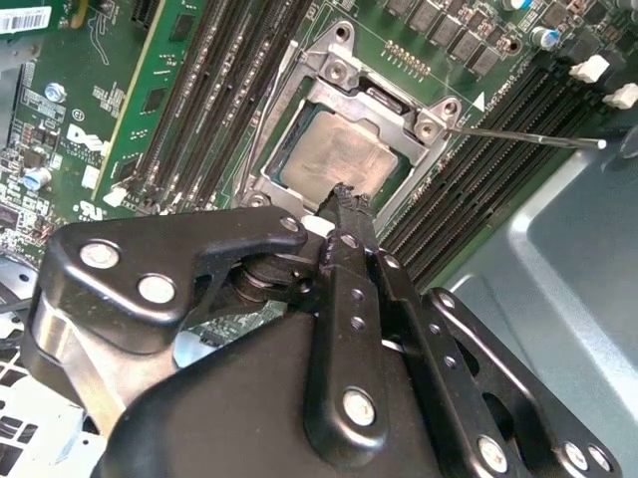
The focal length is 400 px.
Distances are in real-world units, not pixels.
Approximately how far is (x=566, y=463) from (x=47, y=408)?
0.264 metres

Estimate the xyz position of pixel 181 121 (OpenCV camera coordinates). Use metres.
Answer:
(-0.059, -0.050, 0.171)

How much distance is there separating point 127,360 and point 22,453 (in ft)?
0.701

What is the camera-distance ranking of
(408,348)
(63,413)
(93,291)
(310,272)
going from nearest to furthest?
(93,291), (408,348), (310,272), (63,413)

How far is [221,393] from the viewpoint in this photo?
6.0cm

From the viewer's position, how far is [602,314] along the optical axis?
143mm

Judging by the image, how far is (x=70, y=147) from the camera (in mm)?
182

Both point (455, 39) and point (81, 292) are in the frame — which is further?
point (455, 39)

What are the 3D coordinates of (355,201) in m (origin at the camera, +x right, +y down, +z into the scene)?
(0.015, -0.014, 0.158)

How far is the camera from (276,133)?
176 mm

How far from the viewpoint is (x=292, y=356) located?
0.074 metres

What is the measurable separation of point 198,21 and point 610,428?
0.198m

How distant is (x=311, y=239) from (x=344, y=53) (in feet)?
0.271

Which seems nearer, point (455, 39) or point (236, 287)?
point (236, 287)

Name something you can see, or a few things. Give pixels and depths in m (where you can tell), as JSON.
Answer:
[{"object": "cpu", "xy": [334, 153], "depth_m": 0.175}, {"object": "thin locking lever", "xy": [528, 137]}]

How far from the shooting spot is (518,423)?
91 millimetres

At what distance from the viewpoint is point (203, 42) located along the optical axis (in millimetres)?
154

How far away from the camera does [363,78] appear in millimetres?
163
